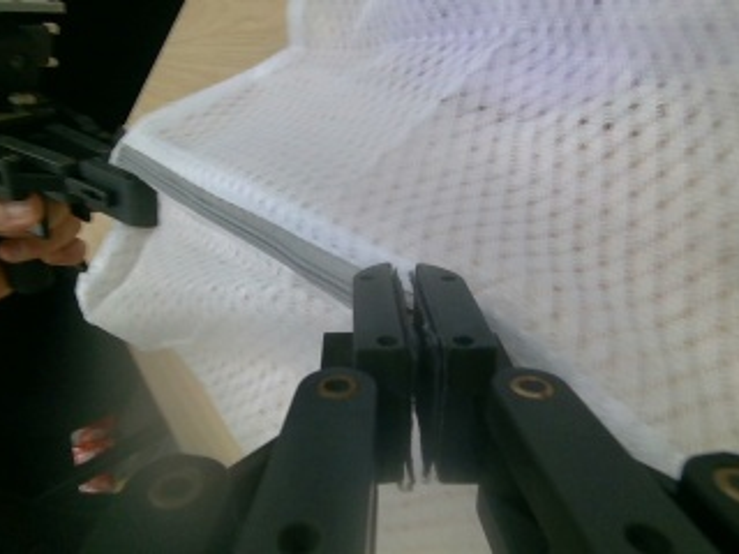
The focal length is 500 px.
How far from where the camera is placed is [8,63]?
0.807 feet

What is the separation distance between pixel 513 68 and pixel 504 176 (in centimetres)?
4.0

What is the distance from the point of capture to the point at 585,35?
14.8 cm

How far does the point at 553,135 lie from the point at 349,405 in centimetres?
12.6

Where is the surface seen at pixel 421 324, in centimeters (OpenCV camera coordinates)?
(0.9, 0.8, 8.8)

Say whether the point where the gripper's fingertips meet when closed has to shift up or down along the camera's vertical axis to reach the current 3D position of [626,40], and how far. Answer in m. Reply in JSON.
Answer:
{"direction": "up", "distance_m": 0.072}

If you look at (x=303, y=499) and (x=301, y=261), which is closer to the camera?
(x=303, y=499)

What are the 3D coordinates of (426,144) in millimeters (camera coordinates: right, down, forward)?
(20, -48, 181)

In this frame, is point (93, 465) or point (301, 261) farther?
point (93, 465)

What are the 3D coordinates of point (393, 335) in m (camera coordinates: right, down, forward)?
(0.004, 0.009, 0.079)

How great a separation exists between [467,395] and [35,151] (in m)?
0.23

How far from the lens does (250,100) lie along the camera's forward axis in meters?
0.23

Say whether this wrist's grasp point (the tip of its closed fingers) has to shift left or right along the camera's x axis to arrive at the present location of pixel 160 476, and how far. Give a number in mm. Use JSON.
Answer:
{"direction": "left", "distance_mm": 30}

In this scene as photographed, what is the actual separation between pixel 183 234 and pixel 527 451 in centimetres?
18.3

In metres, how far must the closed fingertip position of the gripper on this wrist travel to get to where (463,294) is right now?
0.02

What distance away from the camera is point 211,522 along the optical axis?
0.05 m

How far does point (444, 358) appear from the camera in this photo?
0.07 metres

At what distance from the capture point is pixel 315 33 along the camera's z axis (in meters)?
0.25

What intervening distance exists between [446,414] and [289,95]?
0.630 ft

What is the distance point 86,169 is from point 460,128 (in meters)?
0.16

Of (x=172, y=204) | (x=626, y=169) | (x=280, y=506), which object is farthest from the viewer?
(x=172, y=204)

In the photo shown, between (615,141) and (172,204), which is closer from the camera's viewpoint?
(615,141)

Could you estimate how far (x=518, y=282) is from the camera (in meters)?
0.13

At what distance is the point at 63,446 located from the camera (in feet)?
4.43

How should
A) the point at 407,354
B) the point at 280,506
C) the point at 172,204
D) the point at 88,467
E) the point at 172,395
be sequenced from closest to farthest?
the point at 280,506
the point at 407,354
the point at 172,204
the point at 172,395
the point at 88,467

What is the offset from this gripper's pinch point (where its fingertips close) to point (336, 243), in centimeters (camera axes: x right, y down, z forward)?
(-1.6, -1.6, 2.8)

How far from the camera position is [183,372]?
286 millimetres
